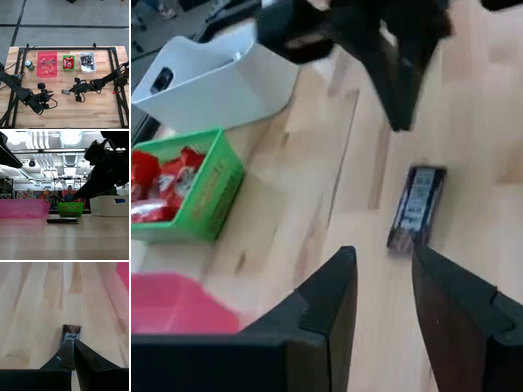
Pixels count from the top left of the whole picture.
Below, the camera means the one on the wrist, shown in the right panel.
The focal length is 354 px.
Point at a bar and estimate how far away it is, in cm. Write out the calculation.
Pixel: (416, 207)
Edge pixels: (403, 254), (431, 166)
Span in pixels = sqrt((431 - 403)^2 + (254 - 166)^2) = 92 px
Real span: about 7.2 cm
Distance = focal length * real span / span in pixels = 354 * 7.2 / 92 = 27.7 cm
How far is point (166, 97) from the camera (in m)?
0.41
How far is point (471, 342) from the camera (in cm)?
6.5
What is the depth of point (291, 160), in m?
0.36
